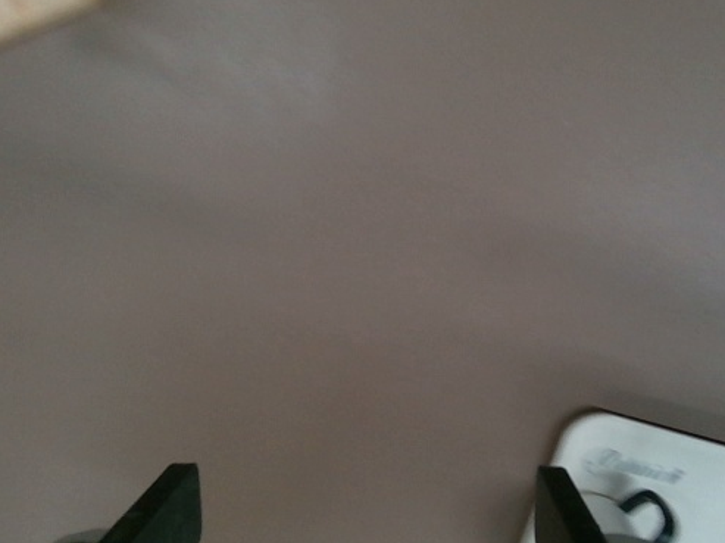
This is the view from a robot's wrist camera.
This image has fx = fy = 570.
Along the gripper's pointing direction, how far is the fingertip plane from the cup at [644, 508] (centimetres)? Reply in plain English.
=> Only counting the approach direction, the cup at [644, 508] is forward of the fingertip plane by 33.7 centimetres.
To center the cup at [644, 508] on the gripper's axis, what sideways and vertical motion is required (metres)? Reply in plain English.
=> The in-plane displacement from the gripper axis to the cup at [644, 508] amounts to 0.229 metres to the right and 0.174 metres down.
